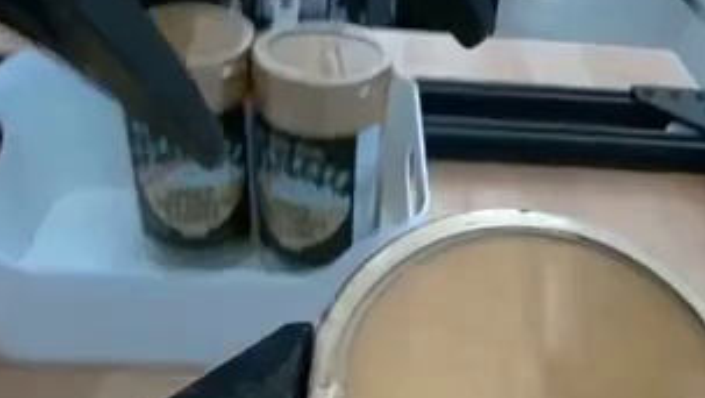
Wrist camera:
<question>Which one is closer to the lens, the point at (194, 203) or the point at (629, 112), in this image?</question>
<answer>The point at (194, 203).</answer>
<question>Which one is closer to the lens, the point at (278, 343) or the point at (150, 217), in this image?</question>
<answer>The point at (278, 343).</answer>
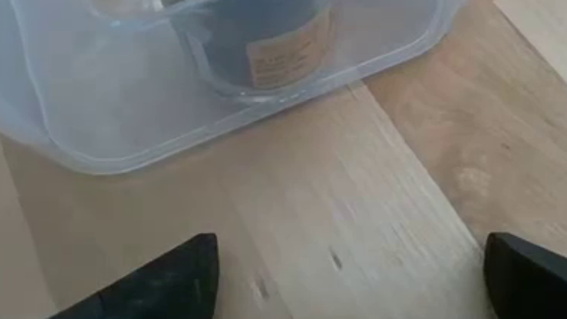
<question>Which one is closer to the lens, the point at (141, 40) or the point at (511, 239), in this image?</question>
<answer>The point at (511, 239).</answer>
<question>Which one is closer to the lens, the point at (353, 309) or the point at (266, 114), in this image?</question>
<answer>The point at (353, 309).</answer>
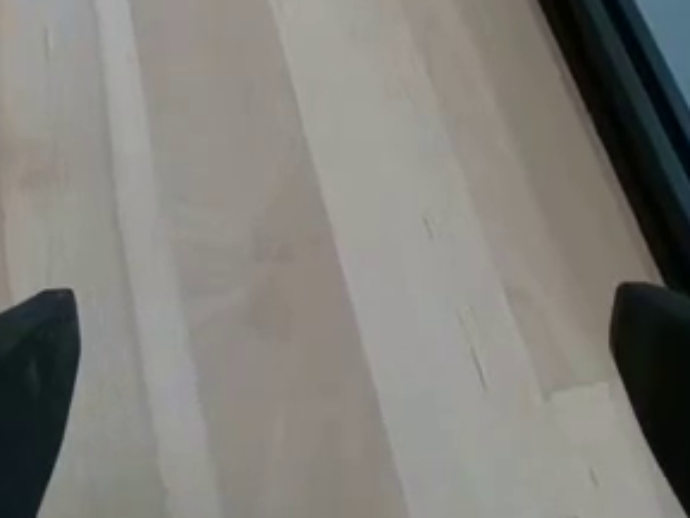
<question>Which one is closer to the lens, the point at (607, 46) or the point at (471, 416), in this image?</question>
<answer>The point at (471, 416).</answer>
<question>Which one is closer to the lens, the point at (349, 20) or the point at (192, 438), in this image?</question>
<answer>The point at (192, 438).</answer>
